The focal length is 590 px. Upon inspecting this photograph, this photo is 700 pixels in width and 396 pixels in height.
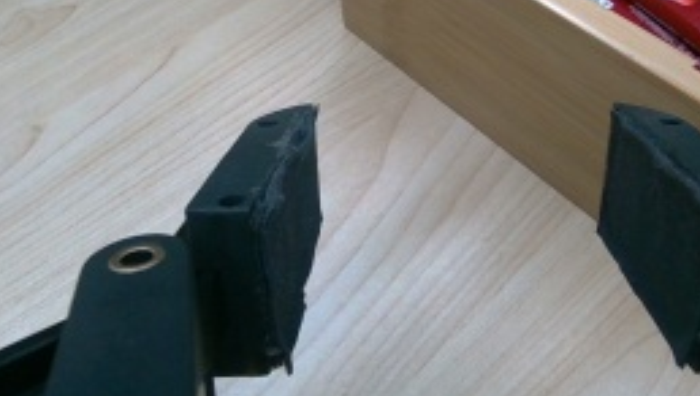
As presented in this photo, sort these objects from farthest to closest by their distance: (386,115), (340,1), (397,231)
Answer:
1. (340,1)
2. (386,115)
3. (397,231)

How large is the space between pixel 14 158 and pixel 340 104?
129 mm

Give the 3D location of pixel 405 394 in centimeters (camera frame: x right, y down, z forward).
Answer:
(1.7, 5.9, 18.1)

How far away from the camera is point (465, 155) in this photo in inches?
8.87

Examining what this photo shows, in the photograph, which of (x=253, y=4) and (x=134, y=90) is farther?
(x=253, y=4)

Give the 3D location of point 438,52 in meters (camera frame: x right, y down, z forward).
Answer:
(0.034, -0.056, 0.221)

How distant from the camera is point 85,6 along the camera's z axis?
295mm

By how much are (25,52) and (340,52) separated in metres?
0.14

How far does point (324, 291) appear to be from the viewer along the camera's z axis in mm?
202

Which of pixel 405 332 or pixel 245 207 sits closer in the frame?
pixel 245 207

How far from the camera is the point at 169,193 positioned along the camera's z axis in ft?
0.76

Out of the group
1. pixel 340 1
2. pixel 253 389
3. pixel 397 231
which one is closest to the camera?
pixel 253 389

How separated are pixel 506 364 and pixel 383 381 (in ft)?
0.12

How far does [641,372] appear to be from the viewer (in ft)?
0.57

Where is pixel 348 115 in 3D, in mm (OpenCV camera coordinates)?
(0, -34, 242)

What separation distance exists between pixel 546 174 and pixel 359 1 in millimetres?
108

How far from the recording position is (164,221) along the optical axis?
224 mm

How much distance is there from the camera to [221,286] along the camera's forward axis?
82 mm

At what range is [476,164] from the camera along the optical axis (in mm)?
223

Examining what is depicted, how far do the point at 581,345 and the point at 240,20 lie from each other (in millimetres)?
205

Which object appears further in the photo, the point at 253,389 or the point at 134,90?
the point at 134,90

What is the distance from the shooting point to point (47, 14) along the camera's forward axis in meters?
0.29
